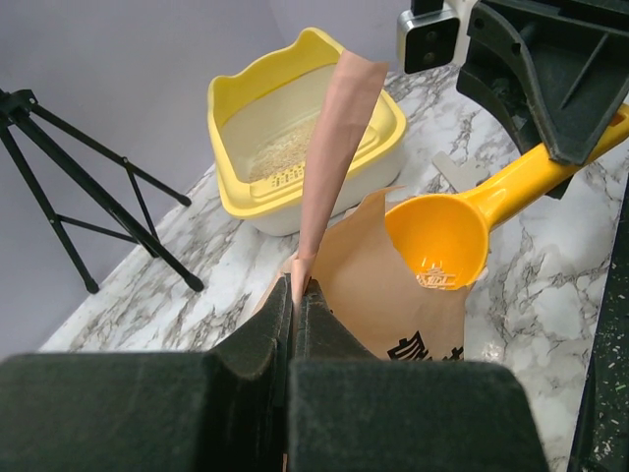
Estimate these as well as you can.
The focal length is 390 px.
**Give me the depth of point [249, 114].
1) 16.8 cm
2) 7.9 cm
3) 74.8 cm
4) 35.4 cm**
3

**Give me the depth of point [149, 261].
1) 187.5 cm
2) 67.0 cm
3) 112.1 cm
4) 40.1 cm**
2

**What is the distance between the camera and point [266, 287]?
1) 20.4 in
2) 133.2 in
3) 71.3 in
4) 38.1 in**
1

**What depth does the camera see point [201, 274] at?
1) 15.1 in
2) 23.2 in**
2

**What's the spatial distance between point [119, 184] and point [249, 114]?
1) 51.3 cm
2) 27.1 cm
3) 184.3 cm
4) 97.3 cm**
2

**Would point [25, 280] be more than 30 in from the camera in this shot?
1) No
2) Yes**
1

